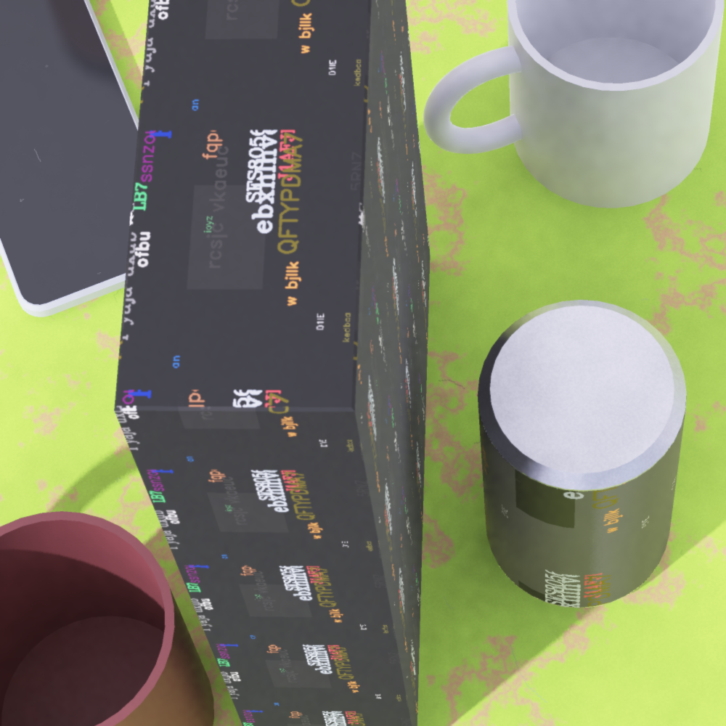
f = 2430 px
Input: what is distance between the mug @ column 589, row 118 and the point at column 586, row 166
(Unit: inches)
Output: The distance of the mug @ column 589, row 118 from the point at column 586, row 166 is about 1.4 inches.
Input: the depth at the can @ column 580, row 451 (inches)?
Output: The depth at the can @ column 580, row 451 is 29.8 inches.
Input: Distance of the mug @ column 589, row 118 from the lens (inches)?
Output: The mug @ column 589, row 118 lies at roughly 34.3 inches from the camera.
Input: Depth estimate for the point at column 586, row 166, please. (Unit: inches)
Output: The distance between the lens and the point at column 586, row 166 is 35.6 inches.
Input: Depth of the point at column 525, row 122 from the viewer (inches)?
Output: Relative to the camera, the point at column 525, row 122 sits at a depth of 35.7 inches.
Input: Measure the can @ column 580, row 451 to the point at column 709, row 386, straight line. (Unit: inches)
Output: Measured point to point, the can @ column 580, row 451 and the point at column 709, row 386 are 6.0 inches apart.
